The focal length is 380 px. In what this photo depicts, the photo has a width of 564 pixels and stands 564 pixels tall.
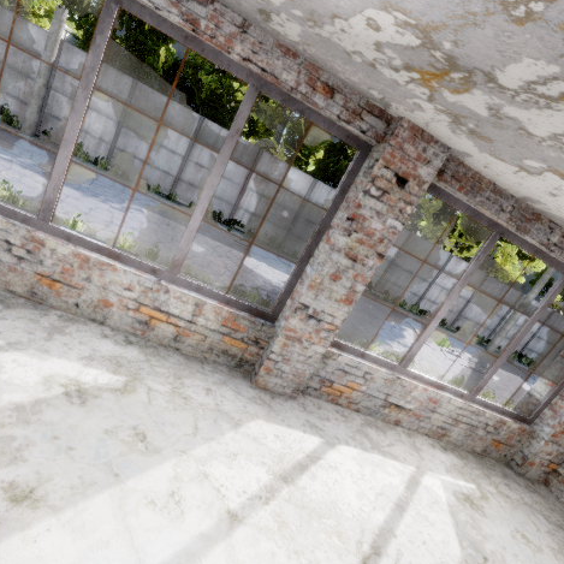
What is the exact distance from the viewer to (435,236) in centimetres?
2427

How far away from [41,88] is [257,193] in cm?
926

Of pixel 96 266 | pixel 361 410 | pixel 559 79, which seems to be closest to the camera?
pixel 559 79

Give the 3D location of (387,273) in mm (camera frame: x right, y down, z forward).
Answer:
(5727, -399, 21040)

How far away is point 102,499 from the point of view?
237 cm

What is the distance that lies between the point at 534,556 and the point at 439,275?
18.9m

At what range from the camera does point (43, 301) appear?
3.88 m

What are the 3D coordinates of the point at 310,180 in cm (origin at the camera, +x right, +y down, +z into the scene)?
(137, -479, 1873)

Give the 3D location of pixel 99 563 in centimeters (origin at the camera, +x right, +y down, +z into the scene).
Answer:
(-101, 156, 204)

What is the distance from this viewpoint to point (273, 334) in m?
4.42

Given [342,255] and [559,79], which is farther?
[342,255]

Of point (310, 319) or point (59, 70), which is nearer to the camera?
point (310, 319)

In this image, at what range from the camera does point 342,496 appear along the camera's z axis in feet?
11.4

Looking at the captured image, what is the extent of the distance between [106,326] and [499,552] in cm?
473

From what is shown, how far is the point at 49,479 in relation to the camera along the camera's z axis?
233 cm

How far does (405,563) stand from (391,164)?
139 inches

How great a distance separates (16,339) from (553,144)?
4306 mm

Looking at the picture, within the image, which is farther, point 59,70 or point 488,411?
point 59,70

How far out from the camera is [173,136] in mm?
16941

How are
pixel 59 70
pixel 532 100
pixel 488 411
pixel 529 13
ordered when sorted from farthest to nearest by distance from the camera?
1. pixel 59 70
2. pixel 488 411
3. pixel 532 100
4. pixel 529 13

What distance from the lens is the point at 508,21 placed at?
1604 millimetres

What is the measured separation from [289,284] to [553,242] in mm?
3179

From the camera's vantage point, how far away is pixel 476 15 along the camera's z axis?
167 centimetres
